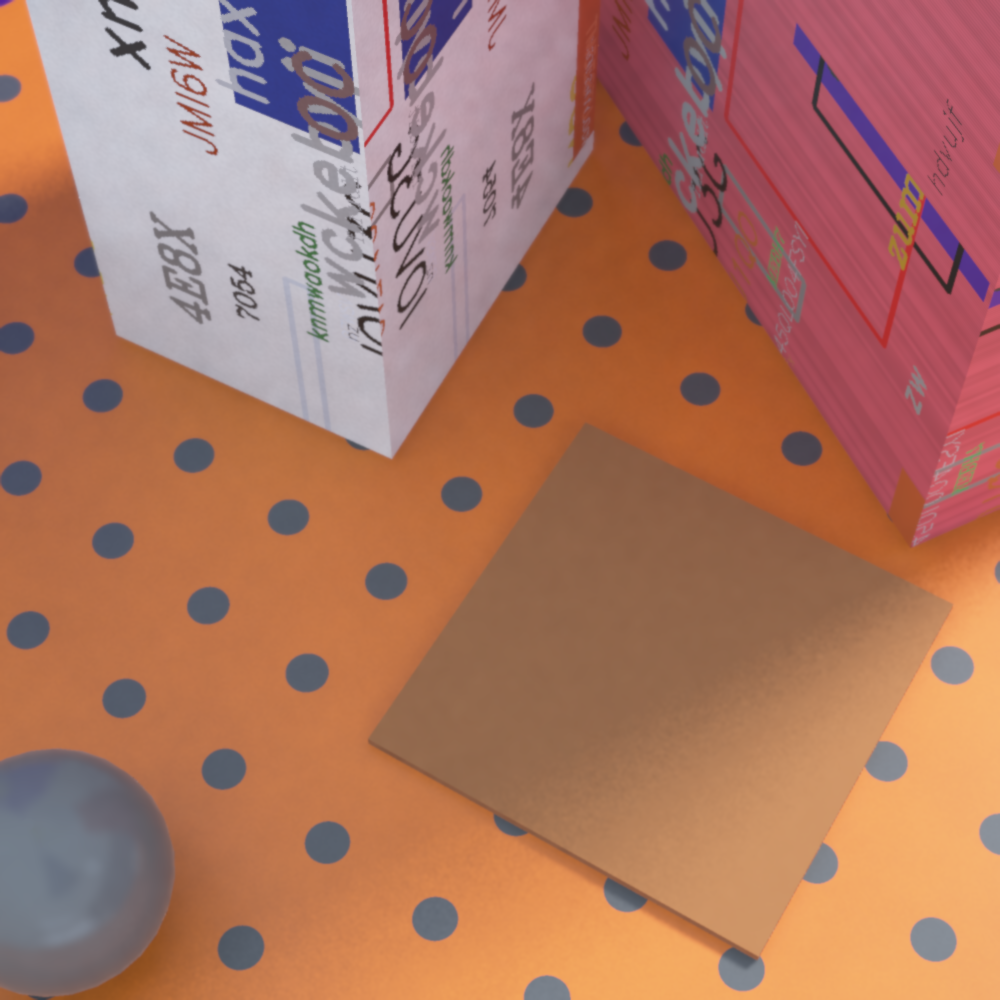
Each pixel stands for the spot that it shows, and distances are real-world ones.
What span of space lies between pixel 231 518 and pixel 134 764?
56mm

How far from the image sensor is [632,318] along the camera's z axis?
18.20 inches

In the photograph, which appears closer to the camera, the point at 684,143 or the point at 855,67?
the point at 855,67

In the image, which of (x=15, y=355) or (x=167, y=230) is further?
(x=15, y=355)

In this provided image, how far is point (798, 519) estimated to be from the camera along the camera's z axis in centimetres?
43.6

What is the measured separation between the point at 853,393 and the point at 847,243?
0.037 meters

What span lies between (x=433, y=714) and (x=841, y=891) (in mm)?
84

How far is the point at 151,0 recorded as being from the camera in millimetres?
355

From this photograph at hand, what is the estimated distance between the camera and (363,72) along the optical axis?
34.5 cm

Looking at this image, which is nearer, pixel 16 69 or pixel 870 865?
pixel 870 865

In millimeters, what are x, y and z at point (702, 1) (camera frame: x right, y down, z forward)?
(40, -99, 423)

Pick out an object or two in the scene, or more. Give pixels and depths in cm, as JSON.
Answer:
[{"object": "ball", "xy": [77, 871], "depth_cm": 35.6}]

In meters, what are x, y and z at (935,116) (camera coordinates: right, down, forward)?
(0.072, -0.063, 0.353)

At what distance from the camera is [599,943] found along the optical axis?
0.390m

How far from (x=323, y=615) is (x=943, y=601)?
0.123 m

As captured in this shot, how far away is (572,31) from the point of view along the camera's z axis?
436mm

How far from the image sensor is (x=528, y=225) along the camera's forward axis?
46.4cm

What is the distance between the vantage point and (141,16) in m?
0.360
